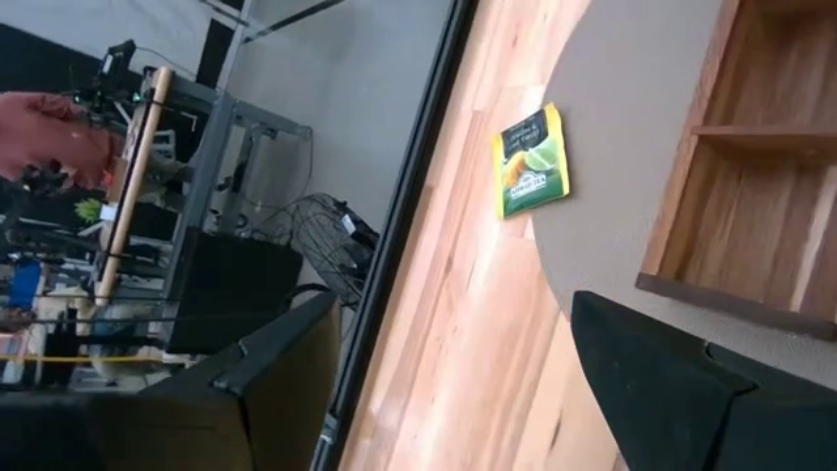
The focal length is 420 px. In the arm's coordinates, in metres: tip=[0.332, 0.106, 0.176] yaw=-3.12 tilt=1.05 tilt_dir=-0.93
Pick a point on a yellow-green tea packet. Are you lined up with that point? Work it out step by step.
Yellow-green tea packet: at (530, 156)
Where the gripper would land if lowered vertically: (681, 373)
Offset right in the image ≈ -0.063 m
Offset up in the image ≈ 0.164 m
Image right, in the arm's axes = (cos(yaw), sin(yaw)) = (cos(-3.12), sin(-3.12)) = (-1.000, -0.022)
Image up, in the arm's axes = (-sin(yaw), cos(yaw)) = (0.022, -1.000)
Move = offset right × image right + offset up × image up = -0.063 × (-1.000, -0.022) + 0.164 × (0.022, -1.000) = (0.067, -0.163) m
Goal = tip + move = (0.332, 0.106) + (0.067, -0.163) = (0.399, -0.057) m
Distance to move = √(0.067² + (-0.163)²) = 0.176 m
Lined up (within 0.02 m)? 0.176 ≥ 0.02, so no
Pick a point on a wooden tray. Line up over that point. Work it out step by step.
Wooden tray: at (742, 246)
Where the gripper would land if lowered vertically: (681, 373)
Offset right in the image ≈ 0.044 m
Offset up in the image ≈ 0.057 m
Image right, in the arm's axes = (cos(yaw), sin(yaw)) = (cos(-3.12), sin(-3.12)) = (-1.000, -0.022)
Image up, in the arm's axes = (-sin(yaw), cos(yaw)) = (0.022, -1.000)
Move = offset right × image right + offset up × image up = 0.044 × (-1.000, -0.022) + 0.057 × (0.022, -1.000) = (-0.043, -0.058) m
Goal = tip + move = (0.332, 0.106) + (-0.043, -0.058) = (0.289, 0.048) m
Distance to move = √((-0.043)² + (-0.058)²) = 0.072 m
Lined up to begin with (within 0.02 m)? 0.072 ≥ 0.02, so no
